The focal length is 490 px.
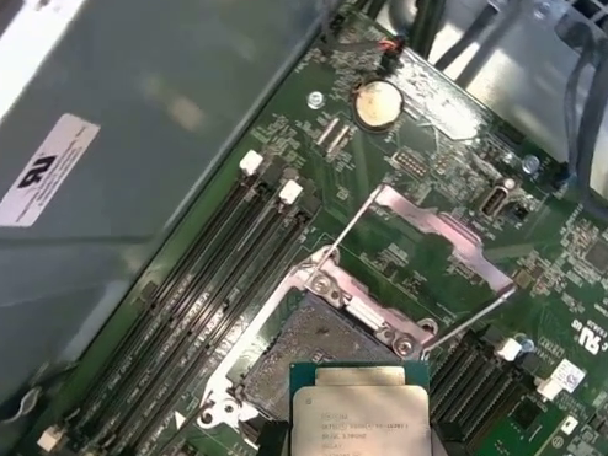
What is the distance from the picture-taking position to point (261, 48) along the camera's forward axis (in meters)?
0.181

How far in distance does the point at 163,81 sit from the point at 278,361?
13.2 centimetres

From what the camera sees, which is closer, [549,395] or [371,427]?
[371,427]

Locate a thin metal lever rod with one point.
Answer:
(473, 314)

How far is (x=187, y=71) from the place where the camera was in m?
0.144

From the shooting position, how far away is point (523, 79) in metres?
0.230

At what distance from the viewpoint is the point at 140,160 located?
0.508ft

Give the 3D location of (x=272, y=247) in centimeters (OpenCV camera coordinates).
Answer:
(-1.4, 0.9, 21.9)

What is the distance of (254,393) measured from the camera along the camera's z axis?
218 mm

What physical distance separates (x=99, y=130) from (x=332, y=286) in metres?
0.122

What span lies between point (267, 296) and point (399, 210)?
71 millimetres

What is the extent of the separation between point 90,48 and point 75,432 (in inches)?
7.13

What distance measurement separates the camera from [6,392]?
0.193 metres

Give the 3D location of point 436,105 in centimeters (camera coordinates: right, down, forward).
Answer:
(6.0, -5.5, 21.9)

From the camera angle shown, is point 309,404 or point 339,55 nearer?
point 309,404

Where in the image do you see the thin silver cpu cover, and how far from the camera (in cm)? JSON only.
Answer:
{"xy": [436, 215], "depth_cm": 21.8}

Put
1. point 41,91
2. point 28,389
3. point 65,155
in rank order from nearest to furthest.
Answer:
point 41,91 → point 65,155 → point 28,389

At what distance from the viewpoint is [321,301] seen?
0.216 meters

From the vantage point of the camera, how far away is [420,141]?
0.219 m
